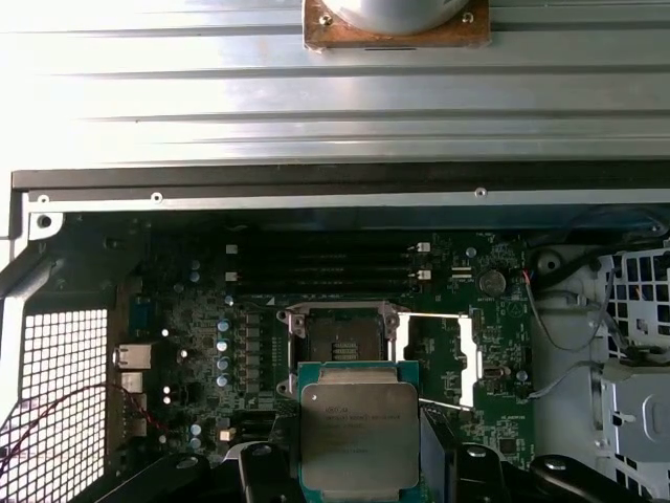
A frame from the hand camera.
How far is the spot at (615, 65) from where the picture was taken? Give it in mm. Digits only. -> 346
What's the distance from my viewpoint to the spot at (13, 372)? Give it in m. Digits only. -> 0.191
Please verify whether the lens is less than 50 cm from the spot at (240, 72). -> Yes.
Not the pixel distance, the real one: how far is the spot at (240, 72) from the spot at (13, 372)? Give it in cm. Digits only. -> 27.3
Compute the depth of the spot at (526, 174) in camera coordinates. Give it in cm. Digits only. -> 17.3
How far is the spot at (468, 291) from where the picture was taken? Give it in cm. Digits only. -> 31.8
